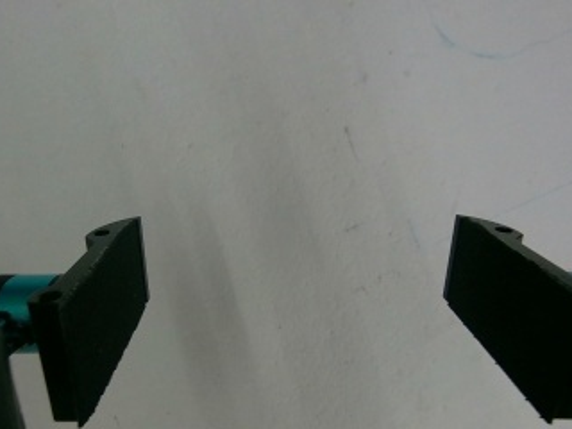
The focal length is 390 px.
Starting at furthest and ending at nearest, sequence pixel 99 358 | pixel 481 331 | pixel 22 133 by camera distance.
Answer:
pixel 22 133 → pixel 481 331 → pixel 99 358

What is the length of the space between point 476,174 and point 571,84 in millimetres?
76

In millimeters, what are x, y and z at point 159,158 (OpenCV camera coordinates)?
(-54, -24, 161)

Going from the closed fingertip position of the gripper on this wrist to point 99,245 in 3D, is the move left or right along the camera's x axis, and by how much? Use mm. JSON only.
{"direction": "left", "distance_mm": 40}

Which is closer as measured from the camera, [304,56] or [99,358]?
[99,358]

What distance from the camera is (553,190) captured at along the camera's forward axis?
0.207 meters

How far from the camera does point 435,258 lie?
0.618ft

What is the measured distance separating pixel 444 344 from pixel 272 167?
0.114 meters

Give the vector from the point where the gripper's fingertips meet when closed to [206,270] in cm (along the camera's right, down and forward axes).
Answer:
(-3.4, 1.7, 5.0)

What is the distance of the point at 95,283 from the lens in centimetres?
7.1

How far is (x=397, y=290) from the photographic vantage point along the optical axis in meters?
0.183

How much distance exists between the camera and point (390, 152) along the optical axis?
187mm

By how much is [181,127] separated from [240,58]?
1.65 inches

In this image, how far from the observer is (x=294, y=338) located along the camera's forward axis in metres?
0.169

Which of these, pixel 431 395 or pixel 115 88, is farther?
pixel 431 395

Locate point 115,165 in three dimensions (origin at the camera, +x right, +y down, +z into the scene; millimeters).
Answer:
(-71, -21, 157)

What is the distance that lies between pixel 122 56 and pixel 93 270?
12.3 cm

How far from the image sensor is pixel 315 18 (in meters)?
0.182

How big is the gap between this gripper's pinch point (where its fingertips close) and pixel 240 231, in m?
0.058

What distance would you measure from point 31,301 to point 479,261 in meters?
0.093

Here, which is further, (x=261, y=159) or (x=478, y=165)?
(x=478, y=165)

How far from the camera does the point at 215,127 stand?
0.550 ft

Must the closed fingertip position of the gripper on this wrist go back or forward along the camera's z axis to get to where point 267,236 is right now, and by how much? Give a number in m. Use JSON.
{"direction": "forward", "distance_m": 0.057}

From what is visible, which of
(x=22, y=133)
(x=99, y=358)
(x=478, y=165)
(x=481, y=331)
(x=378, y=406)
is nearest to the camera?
(x=99, y=358)

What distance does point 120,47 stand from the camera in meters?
0.160

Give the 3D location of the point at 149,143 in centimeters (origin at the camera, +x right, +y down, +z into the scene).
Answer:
(-5.8, -3.0, 16.1)

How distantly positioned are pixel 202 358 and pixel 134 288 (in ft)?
0.258
